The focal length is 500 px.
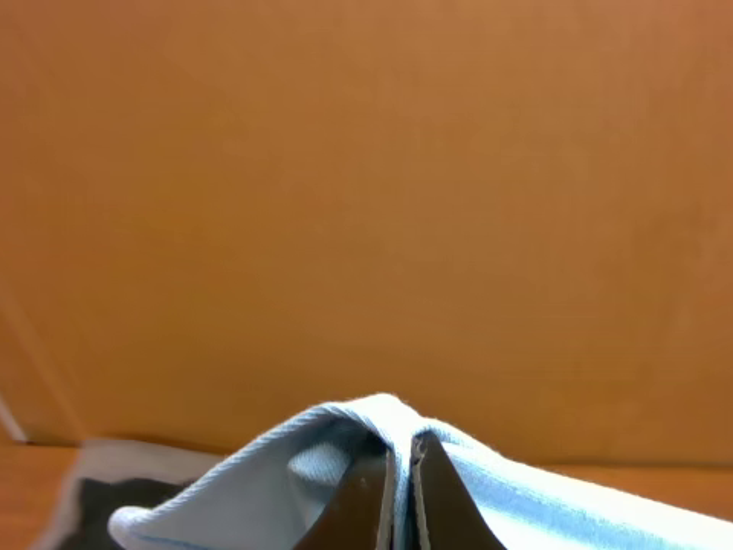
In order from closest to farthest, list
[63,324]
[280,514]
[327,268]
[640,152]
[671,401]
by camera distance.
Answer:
[280,514]
[640,152]
[327,268]
[63,324]
[671,401]

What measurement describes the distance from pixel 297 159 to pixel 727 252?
501 mm

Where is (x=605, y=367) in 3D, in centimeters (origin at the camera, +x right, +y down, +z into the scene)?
(32.8, 12.6, 65.4)

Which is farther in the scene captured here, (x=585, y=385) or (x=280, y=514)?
(x=585, y=385)

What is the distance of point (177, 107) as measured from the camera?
0.482 metres

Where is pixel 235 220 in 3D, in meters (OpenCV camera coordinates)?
(-0.139, -0.058, 0.546)

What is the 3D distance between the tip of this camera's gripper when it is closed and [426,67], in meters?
0.420

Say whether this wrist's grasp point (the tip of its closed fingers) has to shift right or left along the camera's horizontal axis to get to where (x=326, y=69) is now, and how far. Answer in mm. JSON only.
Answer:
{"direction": "left", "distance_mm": 42}

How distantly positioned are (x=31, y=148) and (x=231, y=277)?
0.750ft

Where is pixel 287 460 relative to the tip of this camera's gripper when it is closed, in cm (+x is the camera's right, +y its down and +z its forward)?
(-2.3, 0.5, 1.2)

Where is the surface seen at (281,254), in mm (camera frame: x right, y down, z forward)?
(-94, -23, 566)

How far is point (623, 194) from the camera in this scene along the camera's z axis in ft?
1.667

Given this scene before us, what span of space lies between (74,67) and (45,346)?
370 millimetres

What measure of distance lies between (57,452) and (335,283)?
54.4 cm

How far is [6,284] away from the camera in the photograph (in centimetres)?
61.1

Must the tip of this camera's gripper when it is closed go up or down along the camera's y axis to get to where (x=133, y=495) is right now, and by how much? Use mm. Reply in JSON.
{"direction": "down", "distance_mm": 218}

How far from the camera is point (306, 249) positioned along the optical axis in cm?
56.1

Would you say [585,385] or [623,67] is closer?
[623,67]

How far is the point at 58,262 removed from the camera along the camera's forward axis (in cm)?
58.8

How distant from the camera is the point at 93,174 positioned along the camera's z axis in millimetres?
525

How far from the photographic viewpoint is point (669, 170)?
491 mm

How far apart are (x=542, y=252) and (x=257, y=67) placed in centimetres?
35.4

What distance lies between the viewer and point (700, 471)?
0.781m

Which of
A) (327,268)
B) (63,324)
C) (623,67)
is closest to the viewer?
(623,67)

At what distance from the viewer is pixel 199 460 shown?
0.682m

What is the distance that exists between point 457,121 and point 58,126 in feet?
1.260

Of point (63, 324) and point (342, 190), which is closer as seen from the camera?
point (342, 190)
